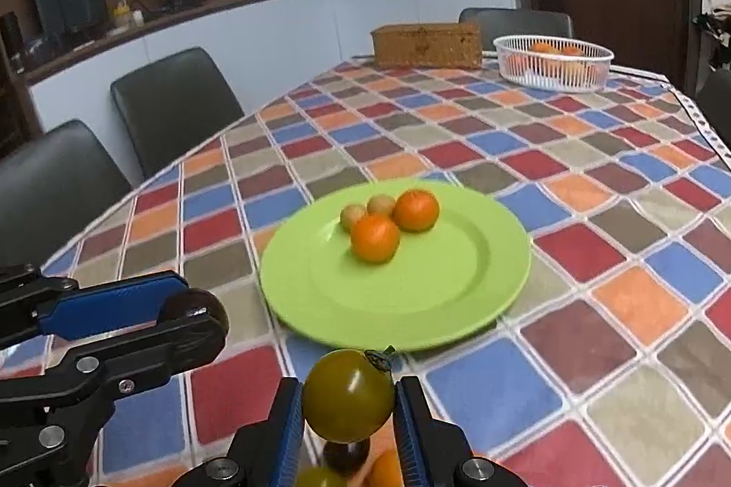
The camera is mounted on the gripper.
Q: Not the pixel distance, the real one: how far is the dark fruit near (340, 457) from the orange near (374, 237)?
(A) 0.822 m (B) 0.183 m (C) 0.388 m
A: B
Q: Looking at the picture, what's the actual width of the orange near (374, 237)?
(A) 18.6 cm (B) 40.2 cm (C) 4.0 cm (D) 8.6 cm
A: C
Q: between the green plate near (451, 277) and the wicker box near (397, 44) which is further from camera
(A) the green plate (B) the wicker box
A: B
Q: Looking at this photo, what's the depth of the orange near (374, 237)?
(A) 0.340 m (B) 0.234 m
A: A
